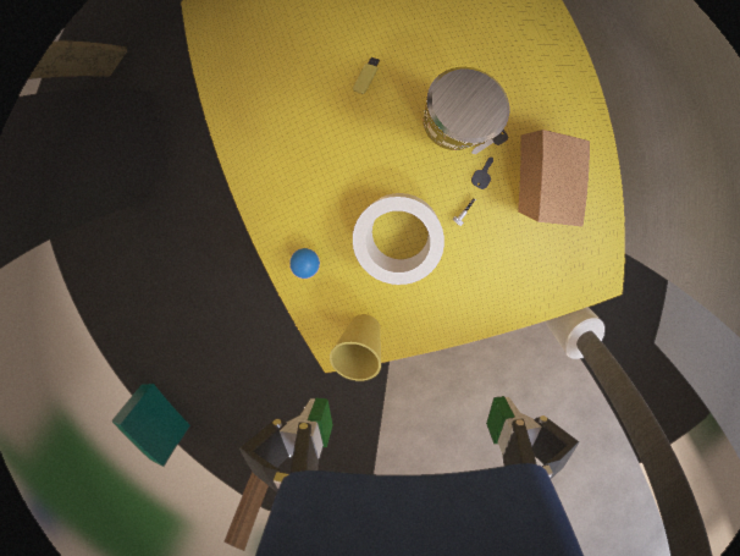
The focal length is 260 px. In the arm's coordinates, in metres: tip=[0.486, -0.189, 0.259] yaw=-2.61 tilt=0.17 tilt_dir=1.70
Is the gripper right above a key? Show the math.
Key: at (482, 176)
Going straight down, the gripper lands at: (414, 279)
Error right in the picture ≈ 0.084 m
Error up in the picture ≈ 0.127 m
Picture right, in the arm's axes = (cos(yaw), sin(yaw)) = (cos(-2.61), sin(-2.61)) = (-0.862, -0.507)
Picture up, in the arm's axes = (-sin(yaw), cos(yaw)) = (0.507, -0.862)
Move = error right × picture right + error up × picture up = 0.084 × (-0.862, -0.507) + 0.127 × (0.507, -0.862) = (-0.008, -0.152) m
Target = tip + move = (0.486, -0.189) + (-0.008, -0.152) = (0.478, -0.341) m
Length of the move = √((-0.008)² + (-0.152)²) = 0.152 m
Lined up (within 0.02 m)? 0.152 ≥ 0.02, so no
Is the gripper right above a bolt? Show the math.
Bolt: at (463, 213)
Going straight down, the gripper lands at: (414, 279)
Error right in the picture ≈ 0.060 m
Error up in the picture ≈ 0.077 m
Picture right, in the arm's axes = (cos(yaw), sin(yaw)) = (cos(-2.61), sin(-2.61)) = (-0.862, -0.507)
Picture up, in the arm's axes = (-sin(yaw), cos(yaw)) = (0.507, -0.862)
Move = error right × picture right + error up × picture up = 0.060 × (-0.862, -0.507) + 0.077 × (0.507, -0.862) = (-0.013, -0.097) m
Target = tip + move = (0.486, -0.189) + (-0.013, -0.097) = (0.473, -0.286) m
Length of the move = √((-0.013)² + (-0.097)²) = 0.098 m
Lined up (within 0.02 m)? 0.098 ≥ 0.02, so no
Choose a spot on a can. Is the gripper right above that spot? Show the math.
Can: at (464, 109)
Going straight down, the gripper lands at: (414, 279)
Error right in the picture ≈ 0.039 m
Error up in the picture ≈ 0.187 m
Picture right, in the arm's axes = (cos(yaw), sin(yaw)) = (cos(-2.61), sin(-2.61)) = (-0.862, -0.507)
Picture up, in the arm's axes = (-sin(yaw), cos(yaw)) = (0.507, -0.862)
Move = error right × picture right + error up × picture up = 0.039 × (-0.862, -0.507) + 0.187 × (0.507, -0.862) = (0.061, -0.181) m
Target = tip + move = (0.486, -0.189) + (0.061, -0.181) = (0.547, -0.370) m
Length of the move = √(0.061² + (-0.181)²) = 0.191 m
Lined up (within 0.02 m)? 0.191 ≥ 0.02, so no
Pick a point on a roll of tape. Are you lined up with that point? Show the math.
Roll of tape: at (386, 263)
Going straight down, the gripper lands at: (414, 279)
Error right in the picture ≈ -0.036 m
Error up in the picture ≈ 0.011 m
Picture right, in the arm's axes = (cos(yaw), sin(yaw)) = (cos(-2.61), sin(-2.61)) = (-0.862, -0.507)
Picture up, in the arm's axes = (-sin(yaw), cos(yaw)) = (0.507, -0.862)
Move = error right × picture right + error up × picture up = -0.036 × (-0.862, -0.507) + 0.011 × (0.507, -0.862) = (0.037, 0.009) m
Target = tip + move = (0.486, -0.189) + (0.037, 0.009) = (0.523, -0.180) m
Length of the move = √(0.037² + 0.009²) = 0.038 m
Lined up (within 0.02 m)? 0.038 ≥ 0.02, so no
